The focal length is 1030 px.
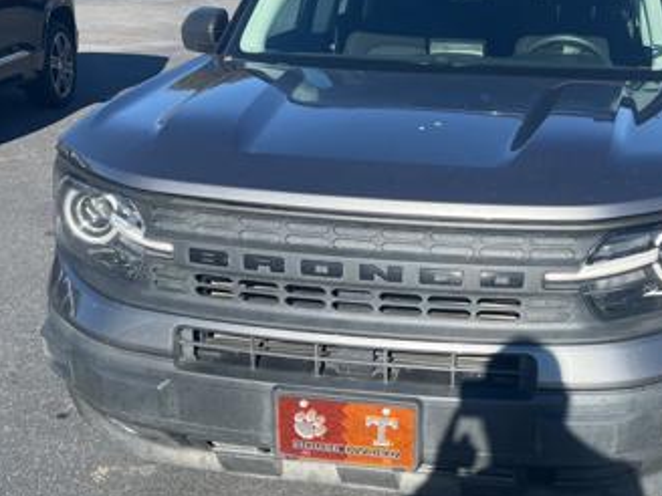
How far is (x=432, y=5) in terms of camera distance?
3979 mm

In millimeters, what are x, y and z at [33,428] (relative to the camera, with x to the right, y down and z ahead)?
(-1042, 638, 3740)

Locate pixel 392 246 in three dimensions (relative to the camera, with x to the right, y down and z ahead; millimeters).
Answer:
(147, -2, 2462)

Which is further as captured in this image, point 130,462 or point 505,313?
point 130,462

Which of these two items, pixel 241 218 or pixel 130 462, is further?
pixel 130 462

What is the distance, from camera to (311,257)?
2.51 metres

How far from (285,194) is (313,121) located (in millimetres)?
478

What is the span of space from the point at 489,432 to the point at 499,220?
0.51m

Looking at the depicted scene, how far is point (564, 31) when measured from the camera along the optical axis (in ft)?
12.5

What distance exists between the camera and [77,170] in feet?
9.41

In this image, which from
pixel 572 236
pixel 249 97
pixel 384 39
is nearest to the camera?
pixel 572 236

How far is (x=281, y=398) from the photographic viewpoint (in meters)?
2.55

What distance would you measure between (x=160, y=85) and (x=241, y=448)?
1.32m

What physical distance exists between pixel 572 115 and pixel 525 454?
1.06m

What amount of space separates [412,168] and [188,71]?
1362 millimetres

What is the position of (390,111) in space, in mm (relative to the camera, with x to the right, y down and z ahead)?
(174, -395, 3013)

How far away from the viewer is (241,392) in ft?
8.46

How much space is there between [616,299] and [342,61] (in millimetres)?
1614

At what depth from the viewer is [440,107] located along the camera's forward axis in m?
3.06

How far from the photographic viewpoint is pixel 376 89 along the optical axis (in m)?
3.29

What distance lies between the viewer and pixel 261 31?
4.04 metres

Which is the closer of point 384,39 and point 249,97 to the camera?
point 249,97

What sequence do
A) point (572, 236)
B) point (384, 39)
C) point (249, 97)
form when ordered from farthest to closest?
point (384, 39), point (249, 97), point (572, 236)
